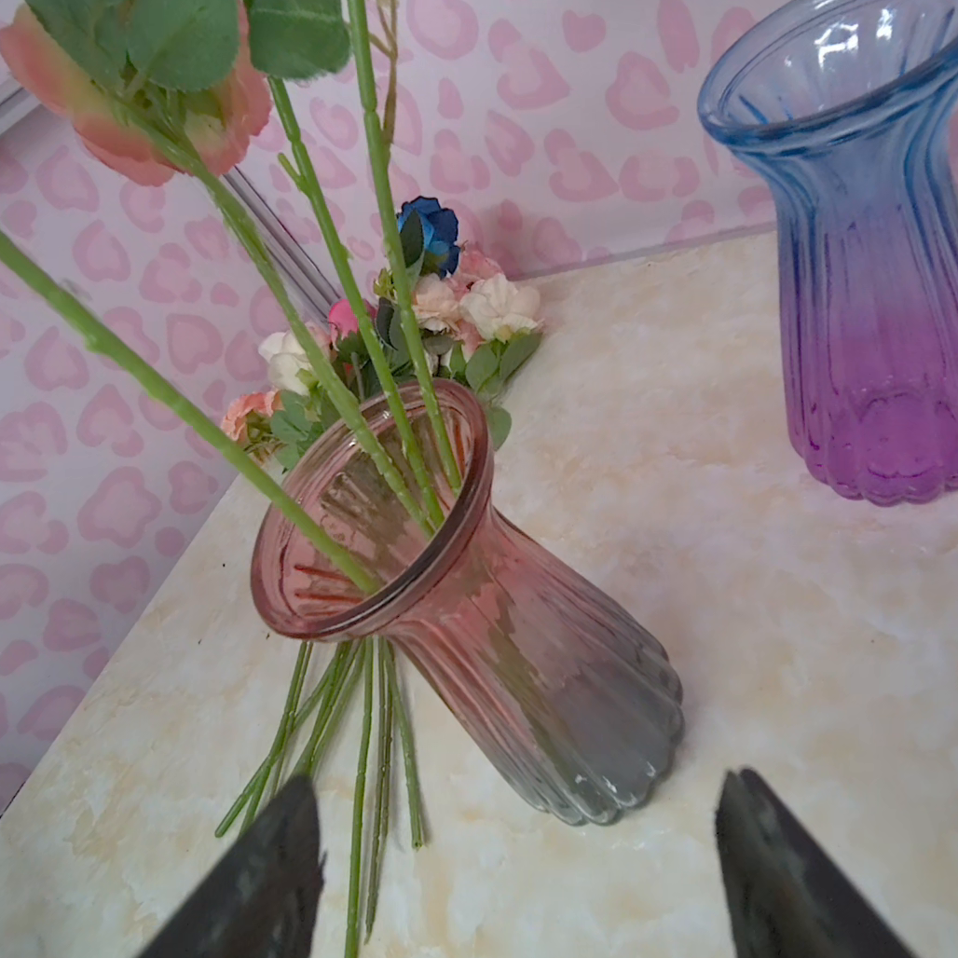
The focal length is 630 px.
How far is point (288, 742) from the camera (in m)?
0.461
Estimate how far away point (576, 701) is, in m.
0.266
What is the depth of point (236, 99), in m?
0.220
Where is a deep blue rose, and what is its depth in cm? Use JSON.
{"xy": [437, 217], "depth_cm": 57.6}
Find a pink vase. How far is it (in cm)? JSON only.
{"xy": [549, 671], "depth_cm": 25.5}
